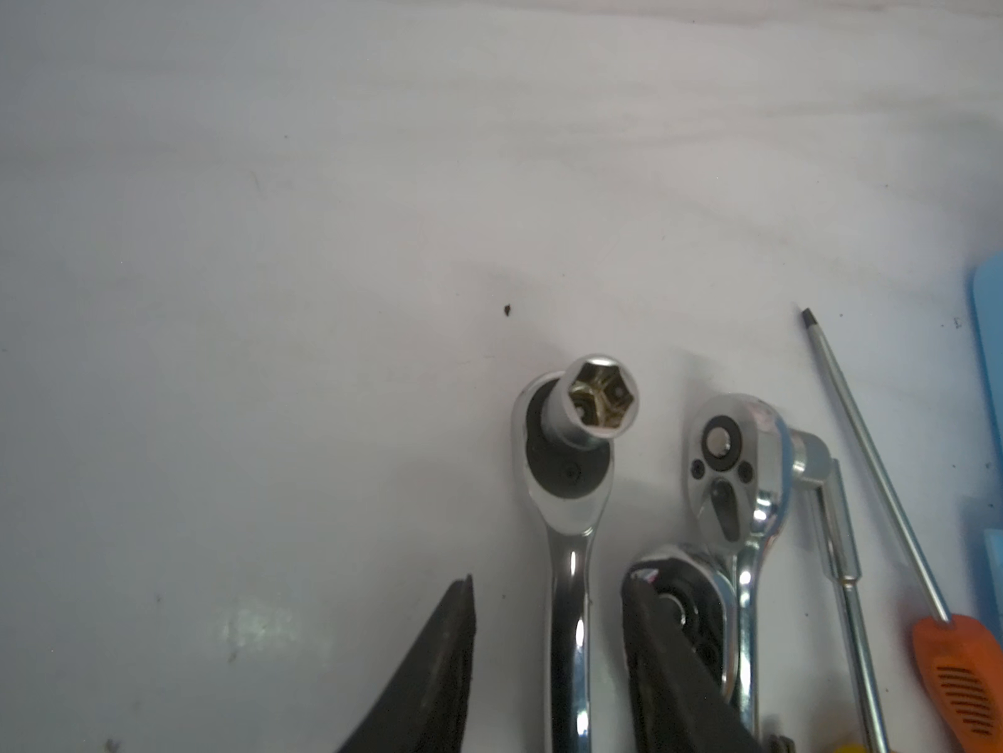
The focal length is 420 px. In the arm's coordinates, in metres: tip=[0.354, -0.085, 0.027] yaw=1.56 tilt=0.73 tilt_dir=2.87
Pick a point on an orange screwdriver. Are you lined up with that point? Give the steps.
Orange screwdriver: pixel (973, 683)
Spot straight below the gripper: (530, 586)
Gap right in the picture ≈ 0.128 m
Gap up in the picture ≈ -0.029 m
Picture right, in the arm's axes = (cos(yaw), sin(yaw)) = (cos(1.56), sin(1.56)) = (0.011, 1.000)
Picture up, in the arm's axes = (-sin(yaw), cos(yaw)) = (-1.000, 0.011)
Move = gap right × picture right + gap up × picture up = 0.128 × (0.011, 1.000) + (-0.029) × (-1.000, 0.011) = (0.030, 0.128) m
Target = tip + move = (0.354, -0.085) + (0.030, 0.128) = (0.384, 0.043) m
Distance to move = √(0.030² + 0.128²) = 0.131 m
Lined up (within 0.02 m)? 0.131 ≥ 0.02, so no
